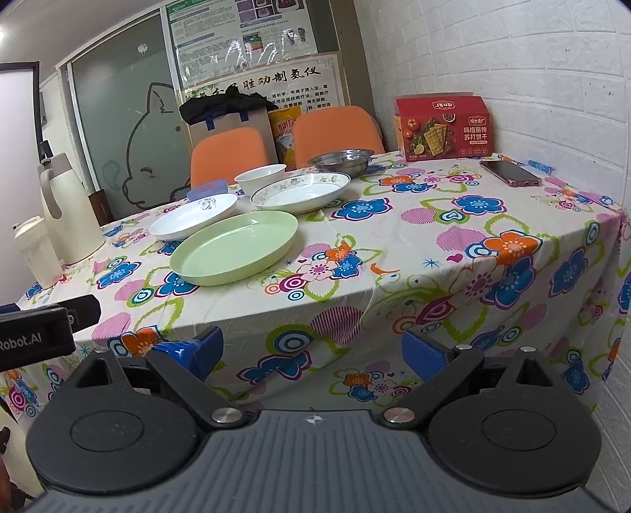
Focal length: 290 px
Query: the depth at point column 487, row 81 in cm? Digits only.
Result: 53.6
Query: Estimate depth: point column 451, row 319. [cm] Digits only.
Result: 30.2
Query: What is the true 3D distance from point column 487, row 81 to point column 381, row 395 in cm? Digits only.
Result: 72.3
